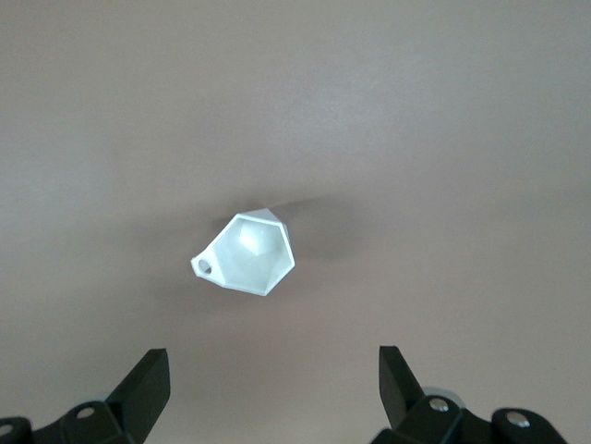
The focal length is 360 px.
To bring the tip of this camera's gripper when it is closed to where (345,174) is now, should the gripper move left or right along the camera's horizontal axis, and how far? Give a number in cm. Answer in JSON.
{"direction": "right", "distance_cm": 6.9}

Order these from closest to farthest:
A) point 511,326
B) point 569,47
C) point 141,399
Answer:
1. point 141,399
2. point 569,47
3. point 511,326

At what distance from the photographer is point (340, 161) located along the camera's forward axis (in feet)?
1.409

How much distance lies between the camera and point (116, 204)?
0.441 m

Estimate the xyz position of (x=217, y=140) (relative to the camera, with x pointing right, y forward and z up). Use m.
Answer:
(-0.096, 0.426, 0.099)

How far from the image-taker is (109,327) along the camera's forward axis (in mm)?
473

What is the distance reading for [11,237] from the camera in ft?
1.472

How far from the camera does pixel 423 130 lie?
1.378 feet

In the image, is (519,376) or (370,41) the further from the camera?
(519,376)

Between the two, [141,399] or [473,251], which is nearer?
[141,399]

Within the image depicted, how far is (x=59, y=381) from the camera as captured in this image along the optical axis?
48.7cm

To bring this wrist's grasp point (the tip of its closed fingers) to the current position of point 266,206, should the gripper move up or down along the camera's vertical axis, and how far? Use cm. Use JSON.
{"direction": "up", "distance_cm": 8.0}

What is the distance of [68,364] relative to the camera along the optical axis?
483 mm

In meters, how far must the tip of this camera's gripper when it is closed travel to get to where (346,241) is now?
0.296

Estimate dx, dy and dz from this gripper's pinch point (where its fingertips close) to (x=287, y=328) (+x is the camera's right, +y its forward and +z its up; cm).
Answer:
(-0.3, 30.9, -8.0)

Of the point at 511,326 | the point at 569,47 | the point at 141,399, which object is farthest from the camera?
the point at 511,326

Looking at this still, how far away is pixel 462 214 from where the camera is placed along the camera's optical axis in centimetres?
44.0

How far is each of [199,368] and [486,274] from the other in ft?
1.308

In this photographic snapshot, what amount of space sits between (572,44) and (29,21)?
61.0 cm

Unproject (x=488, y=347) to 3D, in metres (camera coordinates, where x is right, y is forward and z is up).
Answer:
(0.254, 0.474, -0.165)

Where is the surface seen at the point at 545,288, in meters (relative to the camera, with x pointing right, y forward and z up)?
(0.319, 0.456, -0.083)

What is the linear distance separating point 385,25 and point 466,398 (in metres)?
0.494

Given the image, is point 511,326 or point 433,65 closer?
point 433,65

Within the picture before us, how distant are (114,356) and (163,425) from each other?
0.129m

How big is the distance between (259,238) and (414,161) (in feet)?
0.687

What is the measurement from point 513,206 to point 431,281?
13.6cm

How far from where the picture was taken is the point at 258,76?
0.411 meters
